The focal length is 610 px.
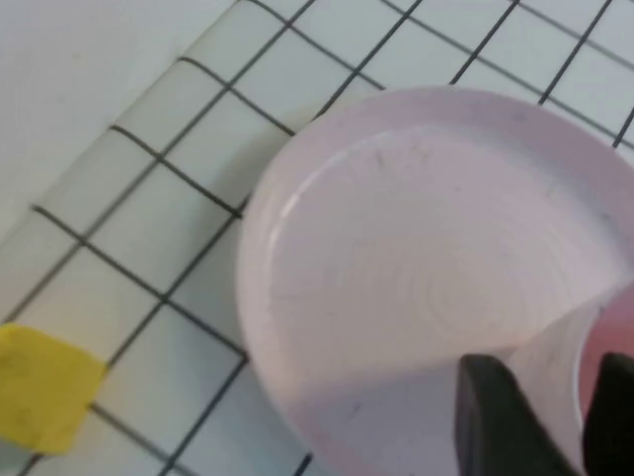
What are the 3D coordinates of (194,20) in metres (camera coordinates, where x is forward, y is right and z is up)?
(0.300, -0.059, 0.105)

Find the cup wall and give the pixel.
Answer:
(557, 348)

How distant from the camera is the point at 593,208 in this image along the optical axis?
0.919ft

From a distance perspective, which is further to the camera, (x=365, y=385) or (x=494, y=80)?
(x=494, y=80)

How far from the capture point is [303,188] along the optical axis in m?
0.270

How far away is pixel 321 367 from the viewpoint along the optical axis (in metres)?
0.240

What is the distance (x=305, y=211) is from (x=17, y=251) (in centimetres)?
11.9

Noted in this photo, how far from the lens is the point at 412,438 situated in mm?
232

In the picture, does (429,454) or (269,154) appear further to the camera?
(269,154)

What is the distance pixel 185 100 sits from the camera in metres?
0.293

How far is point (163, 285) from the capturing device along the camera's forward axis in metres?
0.254

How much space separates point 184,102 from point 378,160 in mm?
95

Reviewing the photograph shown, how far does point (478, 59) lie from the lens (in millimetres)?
323

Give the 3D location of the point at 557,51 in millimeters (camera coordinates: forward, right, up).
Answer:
(334, 129, 100)

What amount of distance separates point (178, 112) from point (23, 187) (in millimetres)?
77

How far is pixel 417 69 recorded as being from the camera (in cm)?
31.6

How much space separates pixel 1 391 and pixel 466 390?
0.164 m

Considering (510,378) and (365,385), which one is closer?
(510,378)
